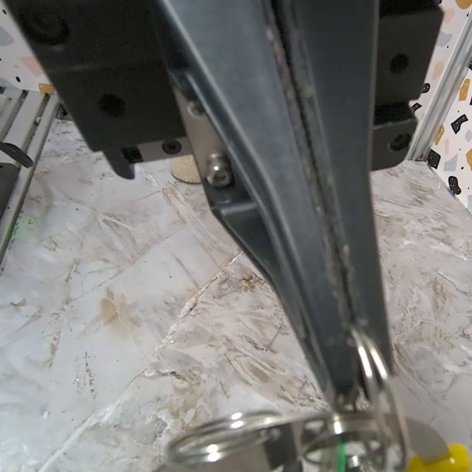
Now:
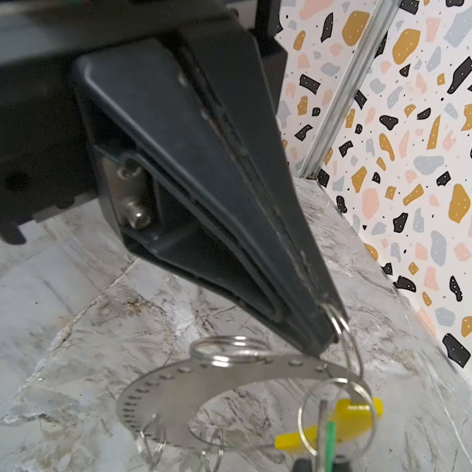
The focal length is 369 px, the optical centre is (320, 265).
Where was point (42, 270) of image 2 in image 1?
[175, 249]
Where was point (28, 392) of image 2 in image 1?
[163, 352]
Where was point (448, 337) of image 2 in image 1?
out of view
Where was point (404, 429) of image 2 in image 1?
out of view
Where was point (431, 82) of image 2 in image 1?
out of view
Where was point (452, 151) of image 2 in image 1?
out of view
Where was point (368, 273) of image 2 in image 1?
out of view
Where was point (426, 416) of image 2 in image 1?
out of view
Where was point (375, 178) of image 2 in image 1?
out of view
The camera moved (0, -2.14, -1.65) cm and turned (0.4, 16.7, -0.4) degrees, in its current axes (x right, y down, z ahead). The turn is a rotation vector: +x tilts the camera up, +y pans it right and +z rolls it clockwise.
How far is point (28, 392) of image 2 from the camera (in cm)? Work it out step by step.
In image 1: (163, 352)
Lens distortion: small, but non-square pixels can throw off triangulation
Estimated depth ≈ 30.8 cm
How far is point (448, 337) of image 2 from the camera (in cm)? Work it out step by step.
In image 1: out of view, so can't triangulate
Estimated depth ≈ 67.1 cm
